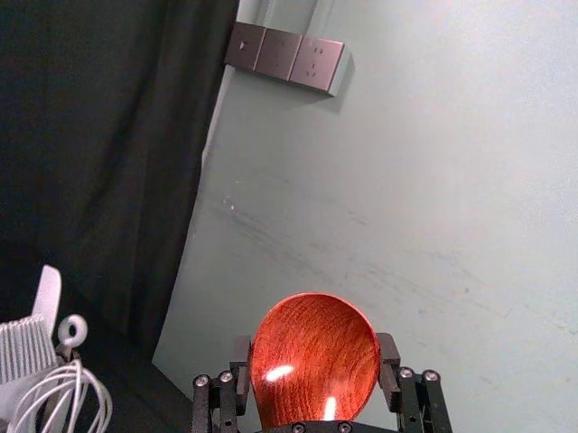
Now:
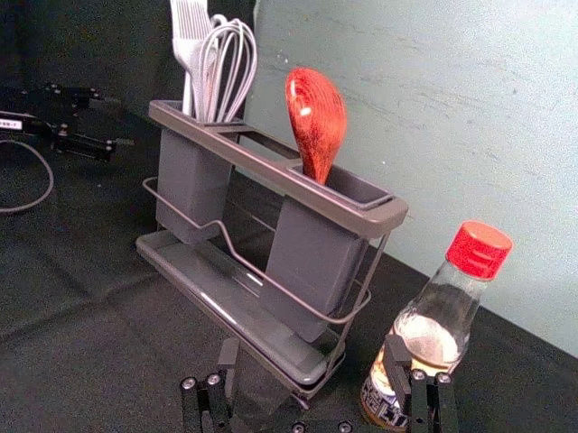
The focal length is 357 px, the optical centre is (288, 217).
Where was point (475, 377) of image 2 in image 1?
out of view
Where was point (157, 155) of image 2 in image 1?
hidden
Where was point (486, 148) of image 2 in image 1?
[439, 343]
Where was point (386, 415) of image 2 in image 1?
out of view
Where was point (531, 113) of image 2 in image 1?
[485, 316]
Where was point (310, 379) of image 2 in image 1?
out of view
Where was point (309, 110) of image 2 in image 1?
moved
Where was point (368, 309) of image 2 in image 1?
out of view
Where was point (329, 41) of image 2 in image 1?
[277, 197]
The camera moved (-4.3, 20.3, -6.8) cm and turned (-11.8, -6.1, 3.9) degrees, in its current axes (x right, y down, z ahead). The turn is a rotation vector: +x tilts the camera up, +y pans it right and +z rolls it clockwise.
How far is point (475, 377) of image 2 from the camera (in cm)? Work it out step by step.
In image 1: out of view, so can't triangulate
Depth ≈ 34.4 cm
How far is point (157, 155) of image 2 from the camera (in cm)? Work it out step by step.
In image 1: hidden, so can't triangulate
Depth ≈ 63.0 cm
